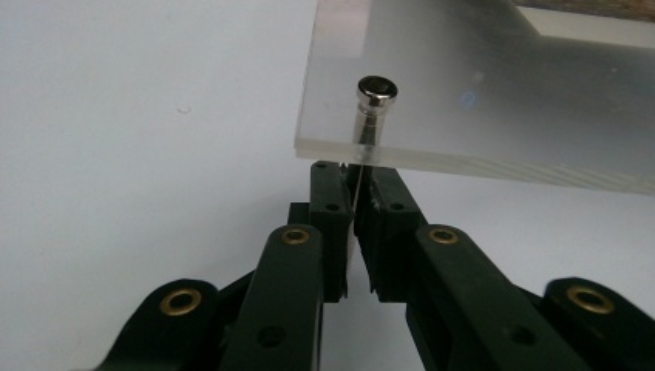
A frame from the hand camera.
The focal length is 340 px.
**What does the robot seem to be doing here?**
It seems to be handling a metal pin at the corner of a clear plate, either inserting or removing it.

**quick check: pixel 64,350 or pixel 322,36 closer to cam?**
pixel 64,350

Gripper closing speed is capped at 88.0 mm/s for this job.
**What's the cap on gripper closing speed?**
88.0 mm/s

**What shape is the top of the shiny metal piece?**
It's round, like a small disc.

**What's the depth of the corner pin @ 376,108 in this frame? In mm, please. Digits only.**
83

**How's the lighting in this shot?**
It's soft and a bit dim, with no harsh shadows on the white surface.

